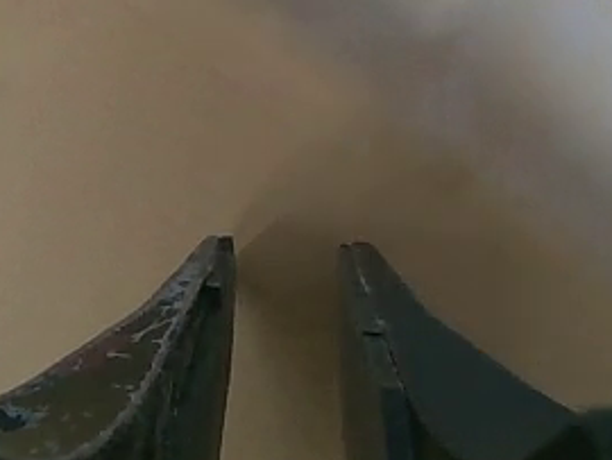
**Question:** From this vantage point, how far off is the spot at (239,132)?
[A] 0.408 metres
[B] 0.258 metres
[C] 0.104 metres
[D] 0.164 metres
**Answer:** [D] 0.164 metres

**Question:** The spot at (241,112) or the spot at (357,291): which one is nearer the camera?
[A] the spot at (241,112)
[B] the spot at (357,291)
**Answer:** [B] the spot at (357,291)

**Question:** Which of these is closer to the viewer: the spot at (443,429) or the spot at (384,302)?
[A] the spot at (443,429)
[B] the spot at (384,302)
**Answer:** [A] the spot at (443,429)

**Question:** What distance separates the spot at (98,218) from the camera?
[A] 0.161 metres
[B] 0.245 metres
**Answer:** [A] 0.161 metres

**Question:** depth from camera for the spot at (536,186)
[A] 0.211 metres
[B] 0.425 metres
**Answer:** [A] 0.211 metres

